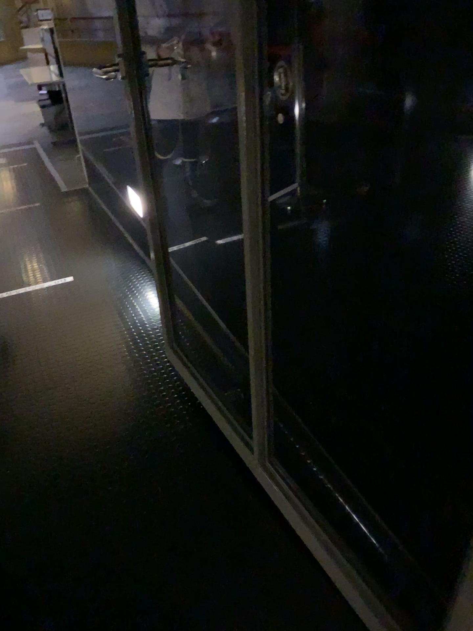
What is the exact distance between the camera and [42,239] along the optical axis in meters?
3.54

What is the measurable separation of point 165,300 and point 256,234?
918mm

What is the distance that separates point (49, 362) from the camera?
7.32ft

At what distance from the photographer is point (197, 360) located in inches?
72.8

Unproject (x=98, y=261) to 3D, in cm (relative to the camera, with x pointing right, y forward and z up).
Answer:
(-82, 315, 28)

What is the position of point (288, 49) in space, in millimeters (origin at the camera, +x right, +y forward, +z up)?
(91, 903, 447)

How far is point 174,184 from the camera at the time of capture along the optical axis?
146cm

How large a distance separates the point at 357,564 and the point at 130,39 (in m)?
1.47

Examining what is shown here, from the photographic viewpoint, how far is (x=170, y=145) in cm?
138

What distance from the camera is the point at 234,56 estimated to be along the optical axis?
96 centimetres

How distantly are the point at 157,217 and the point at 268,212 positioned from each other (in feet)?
2.19

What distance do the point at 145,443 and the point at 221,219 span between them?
2.88ft

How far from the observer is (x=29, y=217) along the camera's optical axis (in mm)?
3951

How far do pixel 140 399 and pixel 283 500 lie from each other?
2.47 ft

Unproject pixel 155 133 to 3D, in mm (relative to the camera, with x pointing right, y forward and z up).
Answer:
(-216, 1408, 472)

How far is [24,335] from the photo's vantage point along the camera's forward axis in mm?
2453

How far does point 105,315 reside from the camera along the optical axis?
8.39 ft
